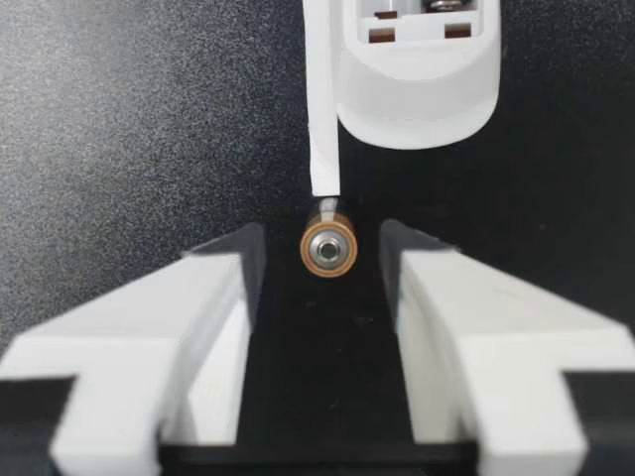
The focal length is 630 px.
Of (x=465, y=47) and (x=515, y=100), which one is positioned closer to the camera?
(x=465, y=47)

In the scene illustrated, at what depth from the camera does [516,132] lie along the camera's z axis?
0.19 meters

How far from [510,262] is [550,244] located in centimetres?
1.3

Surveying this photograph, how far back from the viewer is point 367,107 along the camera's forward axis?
0.581 ft

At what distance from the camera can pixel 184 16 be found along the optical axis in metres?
0.19

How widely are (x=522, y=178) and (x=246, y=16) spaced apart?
0.10 meters

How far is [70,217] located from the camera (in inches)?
7.86

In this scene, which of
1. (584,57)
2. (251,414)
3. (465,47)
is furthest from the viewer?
(251,414)

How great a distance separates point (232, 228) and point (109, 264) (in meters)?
0.04

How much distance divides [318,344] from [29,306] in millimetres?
95

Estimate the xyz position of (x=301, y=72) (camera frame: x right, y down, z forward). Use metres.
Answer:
(-0.004, -0.053, 0.191)

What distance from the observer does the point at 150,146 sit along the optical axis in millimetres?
195

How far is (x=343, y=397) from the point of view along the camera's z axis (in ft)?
0.68

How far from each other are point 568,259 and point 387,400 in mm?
73

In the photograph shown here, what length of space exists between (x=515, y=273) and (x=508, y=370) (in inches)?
5.72

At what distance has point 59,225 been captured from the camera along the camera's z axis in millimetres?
200

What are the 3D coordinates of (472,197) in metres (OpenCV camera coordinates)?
(0.049, -0.015, 0.196)

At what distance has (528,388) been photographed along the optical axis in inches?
2.37

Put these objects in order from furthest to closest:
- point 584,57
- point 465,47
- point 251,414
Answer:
point 251,414
point 584,57
point 465,47

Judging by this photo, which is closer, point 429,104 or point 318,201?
point 429,104

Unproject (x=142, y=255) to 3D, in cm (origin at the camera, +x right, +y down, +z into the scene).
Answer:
(-5.5, 0.3, 20.1)

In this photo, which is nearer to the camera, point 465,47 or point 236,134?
point 465,47

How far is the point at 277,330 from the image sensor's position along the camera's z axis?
205mm
